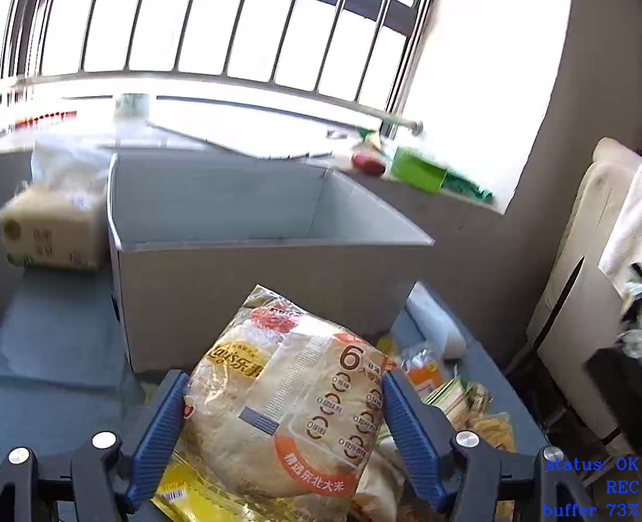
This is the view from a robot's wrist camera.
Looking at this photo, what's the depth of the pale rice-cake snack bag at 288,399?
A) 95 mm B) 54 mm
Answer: A) 95 mm
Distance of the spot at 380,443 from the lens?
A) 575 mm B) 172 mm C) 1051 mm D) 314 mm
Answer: B) 172 mm
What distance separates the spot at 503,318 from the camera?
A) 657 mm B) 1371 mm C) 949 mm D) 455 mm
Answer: C) 949 mm
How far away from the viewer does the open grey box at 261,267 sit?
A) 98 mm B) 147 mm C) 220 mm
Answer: C) 220 mm
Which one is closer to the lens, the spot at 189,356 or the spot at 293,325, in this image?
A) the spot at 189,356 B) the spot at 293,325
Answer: B) the spot at 293,325
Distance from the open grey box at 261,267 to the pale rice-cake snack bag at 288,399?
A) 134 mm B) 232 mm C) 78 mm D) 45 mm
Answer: A) 134 mm
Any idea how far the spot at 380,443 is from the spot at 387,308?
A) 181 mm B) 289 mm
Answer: A) 181 mm
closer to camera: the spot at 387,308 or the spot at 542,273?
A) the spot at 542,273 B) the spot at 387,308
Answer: B) the spot at 387,308
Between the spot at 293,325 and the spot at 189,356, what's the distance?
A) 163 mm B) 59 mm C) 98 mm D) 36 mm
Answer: A) 163 mm
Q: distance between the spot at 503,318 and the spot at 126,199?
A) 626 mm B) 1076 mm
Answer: B) 1076 mm
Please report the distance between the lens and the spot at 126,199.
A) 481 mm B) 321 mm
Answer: B) 321 mm
